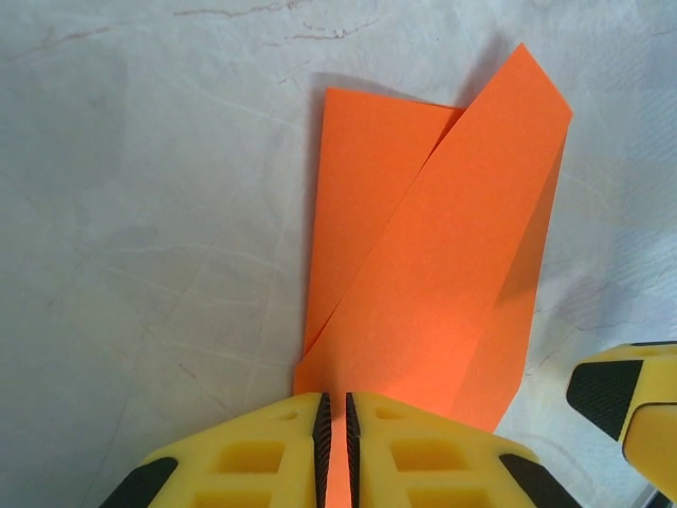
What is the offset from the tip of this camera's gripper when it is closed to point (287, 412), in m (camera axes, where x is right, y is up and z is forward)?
(-0.009, 0.006, -0.015)

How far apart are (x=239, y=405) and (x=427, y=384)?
0.183 feet

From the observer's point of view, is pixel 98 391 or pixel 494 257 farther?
pixel 494 257

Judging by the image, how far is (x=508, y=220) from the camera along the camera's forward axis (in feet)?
0.38

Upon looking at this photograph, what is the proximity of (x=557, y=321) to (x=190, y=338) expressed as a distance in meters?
0.14

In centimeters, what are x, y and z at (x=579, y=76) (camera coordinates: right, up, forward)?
(7.4, 5.4, 12.3)

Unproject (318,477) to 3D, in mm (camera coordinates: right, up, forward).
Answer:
(-3, -43, 79)

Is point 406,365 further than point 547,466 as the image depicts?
No

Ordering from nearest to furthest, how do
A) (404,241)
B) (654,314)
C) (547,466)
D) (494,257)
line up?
(404,241) < (494,257) < (547,466) < (654,314)

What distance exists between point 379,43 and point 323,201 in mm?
32

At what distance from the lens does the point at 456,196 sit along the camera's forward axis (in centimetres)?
10.0

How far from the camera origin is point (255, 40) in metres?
0.07

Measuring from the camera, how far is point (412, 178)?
0.296 feet

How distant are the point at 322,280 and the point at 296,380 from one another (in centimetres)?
2.2

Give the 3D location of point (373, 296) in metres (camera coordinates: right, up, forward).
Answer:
(0.009, -0.009, 0.093)

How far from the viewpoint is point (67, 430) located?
6.3 cm

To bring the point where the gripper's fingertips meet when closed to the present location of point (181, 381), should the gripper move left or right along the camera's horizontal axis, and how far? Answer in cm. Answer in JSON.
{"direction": "left", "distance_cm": 2.7}

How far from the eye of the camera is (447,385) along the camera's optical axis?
121mm

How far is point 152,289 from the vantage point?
0.213 ft

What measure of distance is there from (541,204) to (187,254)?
106 millimetres

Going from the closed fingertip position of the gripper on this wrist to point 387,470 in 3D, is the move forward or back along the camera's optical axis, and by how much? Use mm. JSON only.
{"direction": "back", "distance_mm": 34}

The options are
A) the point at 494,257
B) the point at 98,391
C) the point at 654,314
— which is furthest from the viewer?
the point at 654,314

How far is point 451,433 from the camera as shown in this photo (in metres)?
0.07

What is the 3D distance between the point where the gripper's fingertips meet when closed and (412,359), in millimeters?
25

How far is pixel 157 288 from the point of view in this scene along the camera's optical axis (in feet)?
0.21

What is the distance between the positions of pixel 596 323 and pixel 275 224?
172 millimetres
